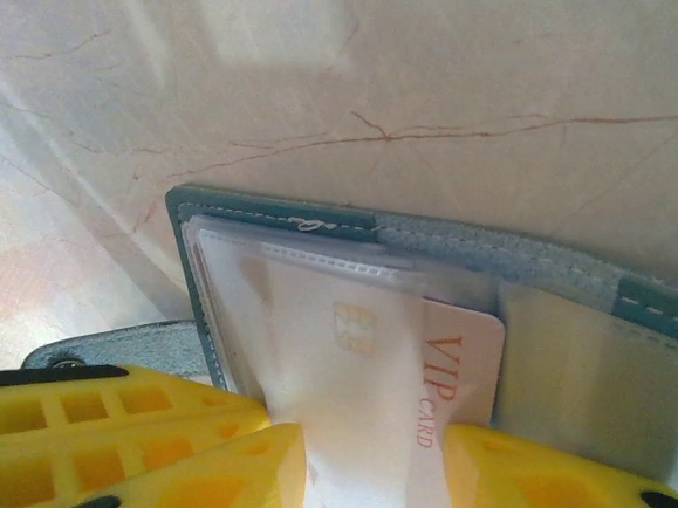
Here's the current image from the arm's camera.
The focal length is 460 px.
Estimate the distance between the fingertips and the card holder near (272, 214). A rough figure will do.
2 inches
